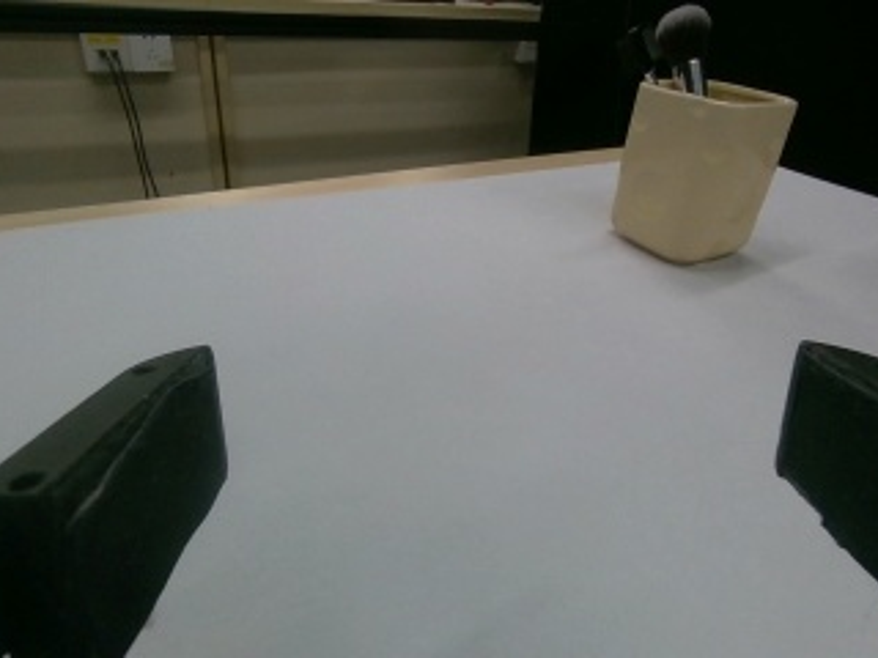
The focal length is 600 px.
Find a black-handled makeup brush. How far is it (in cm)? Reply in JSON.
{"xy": [673, 26], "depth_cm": 37.9}
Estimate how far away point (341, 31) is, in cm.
110.9
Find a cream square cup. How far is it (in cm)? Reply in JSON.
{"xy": [706, 141], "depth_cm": 36.3}
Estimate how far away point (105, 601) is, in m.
0.064
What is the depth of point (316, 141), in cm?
156.4
